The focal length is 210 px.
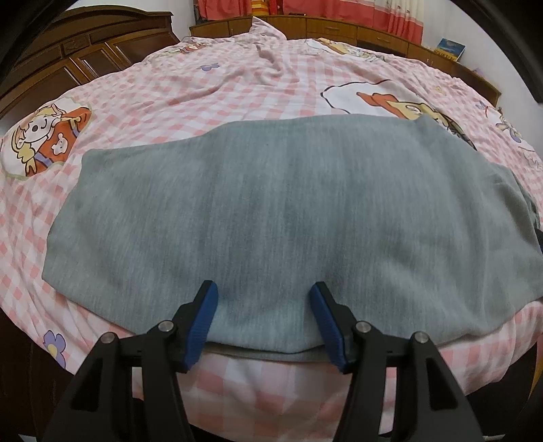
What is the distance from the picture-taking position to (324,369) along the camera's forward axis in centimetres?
9.1

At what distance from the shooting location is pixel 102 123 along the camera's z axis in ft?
0.795

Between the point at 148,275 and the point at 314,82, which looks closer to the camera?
the point at 148,275

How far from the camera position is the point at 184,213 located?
12.7 cm

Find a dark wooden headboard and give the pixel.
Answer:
[85,51]

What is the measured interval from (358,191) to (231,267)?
9.1 cm

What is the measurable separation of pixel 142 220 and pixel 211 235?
5.4 centimetres

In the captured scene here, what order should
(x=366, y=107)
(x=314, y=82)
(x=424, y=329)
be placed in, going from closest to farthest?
(x=424, y=329) < (x=366, y=107) < (x=314, y=82)

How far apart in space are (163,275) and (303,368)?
9.8 cm

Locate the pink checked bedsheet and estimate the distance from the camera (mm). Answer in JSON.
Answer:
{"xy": [237, 85], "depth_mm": 312}

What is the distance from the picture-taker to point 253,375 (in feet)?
0.312

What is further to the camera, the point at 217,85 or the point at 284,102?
the point at 217,85

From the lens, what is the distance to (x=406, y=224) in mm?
110

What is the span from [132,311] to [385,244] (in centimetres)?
16.3

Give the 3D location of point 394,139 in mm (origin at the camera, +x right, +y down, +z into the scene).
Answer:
(117, -81, 142)

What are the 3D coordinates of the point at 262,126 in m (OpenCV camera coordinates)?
(0.000, -0.086, 0.155)

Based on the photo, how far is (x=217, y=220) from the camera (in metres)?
0.124

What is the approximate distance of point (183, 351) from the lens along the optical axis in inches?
2.56

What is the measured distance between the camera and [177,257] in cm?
11.9
